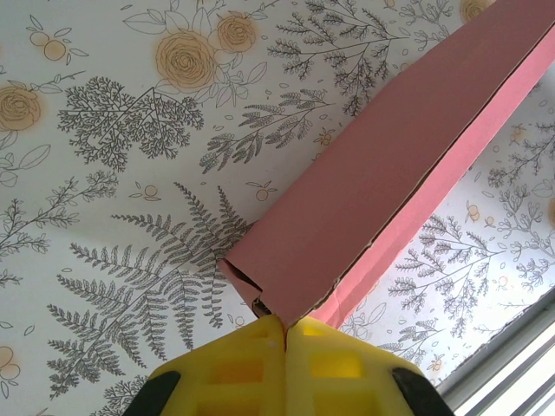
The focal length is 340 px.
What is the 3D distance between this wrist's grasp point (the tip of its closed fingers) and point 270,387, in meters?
0.035

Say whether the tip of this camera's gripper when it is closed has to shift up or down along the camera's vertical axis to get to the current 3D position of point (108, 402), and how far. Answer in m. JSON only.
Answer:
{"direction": "down", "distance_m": 0.085}

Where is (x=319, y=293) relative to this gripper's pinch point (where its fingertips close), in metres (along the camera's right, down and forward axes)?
(0.009, -0.011, 0.000)

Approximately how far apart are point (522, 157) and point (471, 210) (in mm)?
78

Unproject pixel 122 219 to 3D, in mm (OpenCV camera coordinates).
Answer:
(-99, 7, 212)

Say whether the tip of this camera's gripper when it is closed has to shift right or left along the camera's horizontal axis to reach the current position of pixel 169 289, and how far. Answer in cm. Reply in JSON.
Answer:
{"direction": "left", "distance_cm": 7.4}

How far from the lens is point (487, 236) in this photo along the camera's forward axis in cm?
29.1

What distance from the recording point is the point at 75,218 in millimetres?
205

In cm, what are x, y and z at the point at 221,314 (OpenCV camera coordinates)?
(-4.0, 7.1, 22.6)

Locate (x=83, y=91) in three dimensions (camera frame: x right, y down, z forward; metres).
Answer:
(-0.123, -0.073, 0.209)

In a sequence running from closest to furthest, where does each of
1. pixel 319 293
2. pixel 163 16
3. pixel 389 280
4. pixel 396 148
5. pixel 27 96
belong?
pixel 319 293 < pixel 396 148 < pixel 27 96 < pixel 163 16 < pixel 389 280

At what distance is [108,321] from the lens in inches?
8.16

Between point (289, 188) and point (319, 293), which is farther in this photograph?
point (289, 188)

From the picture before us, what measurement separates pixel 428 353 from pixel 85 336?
0.250 metres

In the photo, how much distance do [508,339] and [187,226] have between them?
0.954 ft

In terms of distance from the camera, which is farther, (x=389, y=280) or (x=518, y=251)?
(x=518, y=251)

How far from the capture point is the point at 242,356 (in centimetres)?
7.1

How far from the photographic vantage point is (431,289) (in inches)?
10.76

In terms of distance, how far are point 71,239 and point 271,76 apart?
171 millimetres

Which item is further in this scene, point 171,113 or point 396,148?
point 171,113

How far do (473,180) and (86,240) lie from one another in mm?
300

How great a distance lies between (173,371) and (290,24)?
9.87 inches

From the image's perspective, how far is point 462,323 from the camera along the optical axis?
28.0 centimetres

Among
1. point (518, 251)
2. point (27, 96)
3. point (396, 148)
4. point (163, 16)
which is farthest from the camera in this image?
point (518, 251)

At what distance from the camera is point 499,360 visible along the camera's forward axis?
290 mm

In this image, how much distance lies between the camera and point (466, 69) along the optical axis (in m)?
0.133

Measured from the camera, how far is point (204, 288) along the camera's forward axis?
22.4 centimetres
